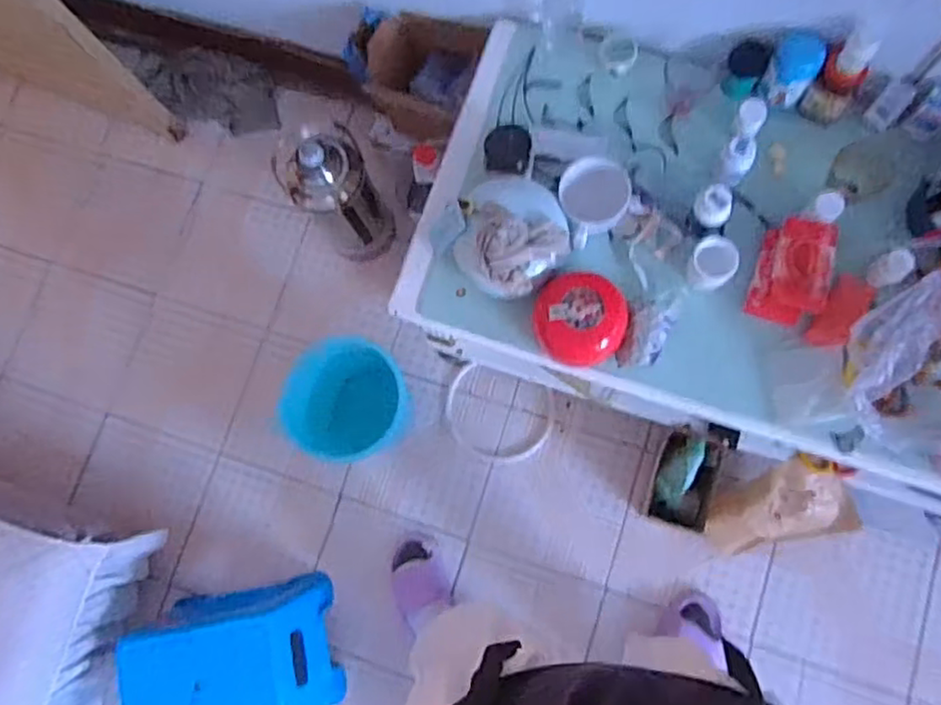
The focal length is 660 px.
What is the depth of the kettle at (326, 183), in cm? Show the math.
Opposite edges: (301, 124), (368, 260)
True span ≈ 30.5 cm
Span in the image = √((368 − 301)² + (260 − 124)²) = 152 px
Depth = focal length × true span ÷ span in the image = 660 × 30.5 ÷ 152 = 132.4 cm
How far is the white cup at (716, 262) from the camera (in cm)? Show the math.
Opposite edges: (712, 235), (712, 290)
True span ≈ 8.3 cm
Span in the image = 290 − 235 = 55 px
Depth = focal length × true span ÷ span in the image = 660 × 8.3 ÷ 55 = 99.6 cm
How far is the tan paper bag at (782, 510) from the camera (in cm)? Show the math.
Opposite edges: (704, 532), (854, 502)
True span ≈ 29.5 cm
Span in the image = √((854 − 704)² + (532 − 502)²) = 153 px
Depth = focal length × true span ÷ span in the image = 660 × 29.5 ÷ 153 = 127.3 cm
